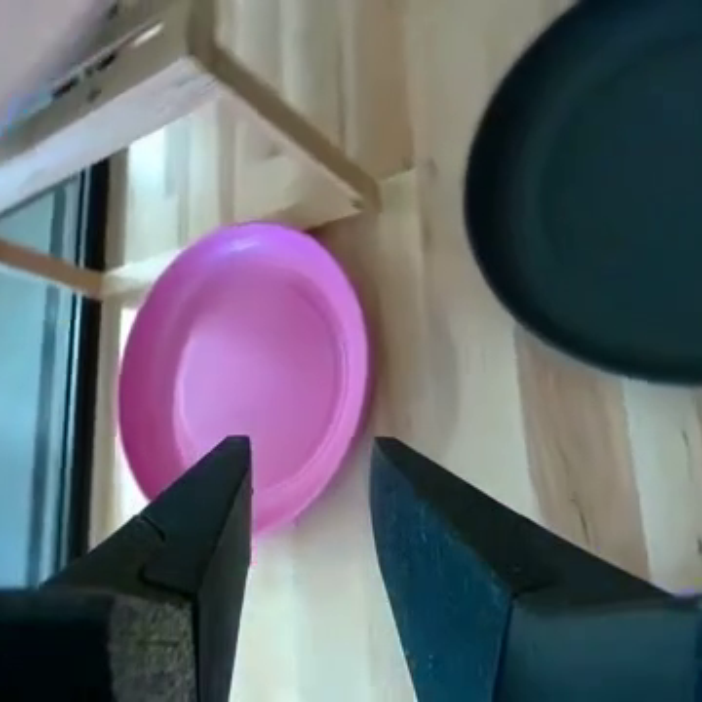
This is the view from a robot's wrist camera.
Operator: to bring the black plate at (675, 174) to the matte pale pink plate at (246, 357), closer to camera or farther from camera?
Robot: Farther.
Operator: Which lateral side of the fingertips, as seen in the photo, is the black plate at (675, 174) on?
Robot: Right.
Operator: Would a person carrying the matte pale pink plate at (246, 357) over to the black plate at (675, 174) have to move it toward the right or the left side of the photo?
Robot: Right.
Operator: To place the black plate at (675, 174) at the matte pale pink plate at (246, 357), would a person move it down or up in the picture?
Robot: Down.
